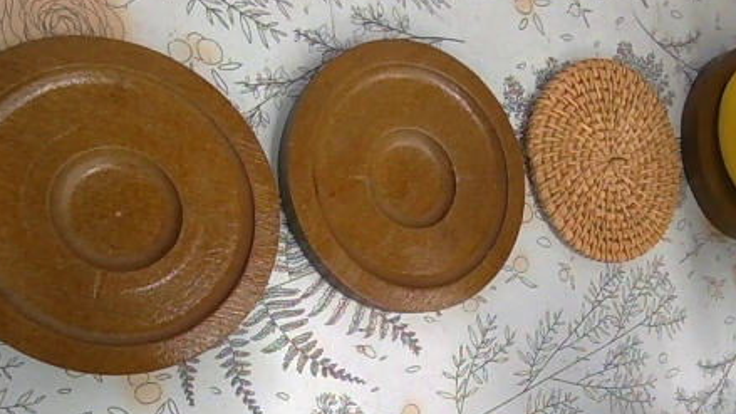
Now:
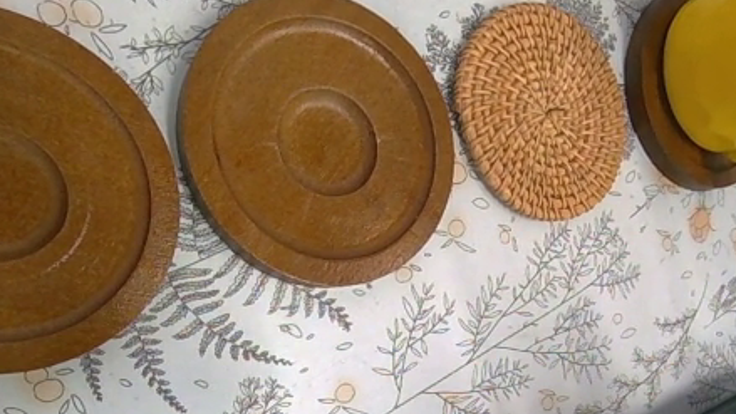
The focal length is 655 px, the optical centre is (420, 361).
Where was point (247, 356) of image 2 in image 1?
[325, 372]
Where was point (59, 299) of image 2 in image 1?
[167, 309]
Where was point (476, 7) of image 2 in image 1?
[550, 61]
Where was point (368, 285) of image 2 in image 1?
[438, 313]
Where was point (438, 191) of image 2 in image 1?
[508, 229]
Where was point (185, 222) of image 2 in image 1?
[280, 245]
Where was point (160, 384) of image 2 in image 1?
[246, 394]
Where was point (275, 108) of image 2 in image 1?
[368, 145]
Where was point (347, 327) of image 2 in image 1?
[417, 351]
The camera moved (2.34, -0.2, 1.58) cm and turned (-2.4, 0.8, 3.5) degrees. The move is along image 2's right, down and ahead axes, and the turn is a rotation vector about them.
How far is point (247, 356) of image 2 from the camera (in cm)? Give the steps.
Same point in image 1: (325, 372)
Lens distortion: small
With the camera's turn undone = (325, 372) rotated by (2.4, -0.8, -3.5) degrees = (316, 351)
Parallax in x = 316 - 247 = 69 px
Pixels from centre = 316 - 420 = -104 px
Depth = (focal length × move right - pixels from centre × move ahead) / parallax = (655 × 2.34 - (-104) × 1.58) / 69 = (1532.7 - (-164.32)) / 69 = 1697.02 / 69 = 24.6 cm
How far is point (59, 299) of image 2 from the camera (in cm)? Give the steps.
Same point in image 1: (167, 309)
Lens distortion: small
With the camera's turn undone = (167, 309) rotated by (2.4, -0.8, -3.5) degrees = (152, 297)
Parallax in x = 152 - 59 = 93 px
Pixels from centre = 152 - 420 = -268 px
Depth = (focal length × move right - pixels from centre × move ahead) / parallax = (655 × 2.34 - (-268) × 1.58) / 93 = (1532.7 - (-423.44)) / 93 = 1956.14 / 93 = 21.0 cm
